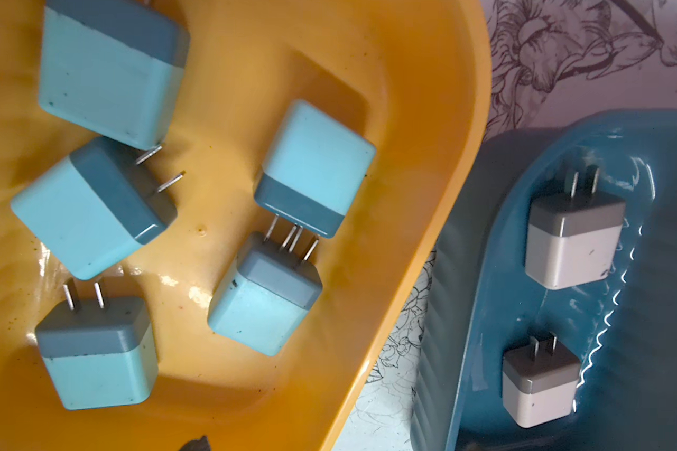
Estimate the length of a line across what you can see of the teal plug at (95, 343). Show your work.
Physical span ≈ 5.0 cm
Edge pixels: (91, 300), (102, 406)
Apparent span = sqrt((102 - 91)^2 + (406 - 300)^2) = 107 px
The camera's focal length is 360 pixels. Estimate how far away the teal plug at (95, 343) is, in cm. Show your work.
Distance from the camera = focal length * physical span / apparent span = 360 * 5.0 / 107 = 16.8 cm
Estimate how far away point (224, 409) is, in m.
0.218
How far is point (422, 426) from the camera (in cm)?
21.8
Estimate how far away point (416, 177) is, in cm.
14.7
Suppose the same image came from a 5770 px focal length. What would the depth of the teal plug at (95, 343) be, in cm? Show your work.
Distance from the camera = focal length * physical span / apparent span = 5770 * 5.0 / 107 = 269.6 cm
